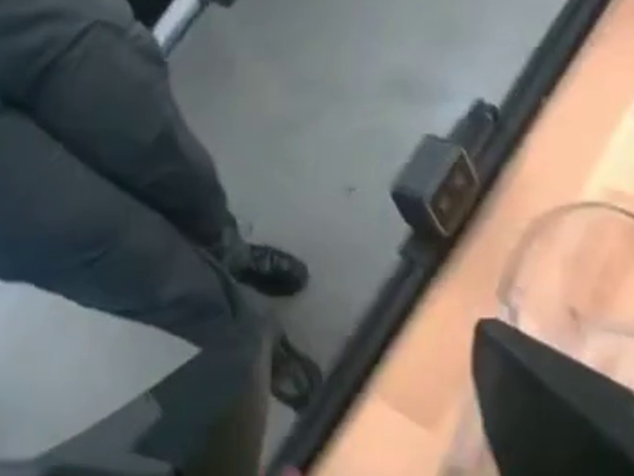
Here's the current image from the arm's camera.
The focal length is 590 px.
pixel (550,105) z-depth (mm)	414
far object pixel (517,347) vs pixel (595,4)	pixel (595,4)
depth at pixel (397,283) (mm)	392
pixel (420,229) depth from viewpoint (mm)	385
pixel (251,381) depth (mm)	77
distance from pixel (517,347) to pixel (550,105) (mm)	369
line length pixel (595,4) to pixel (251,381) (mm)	459
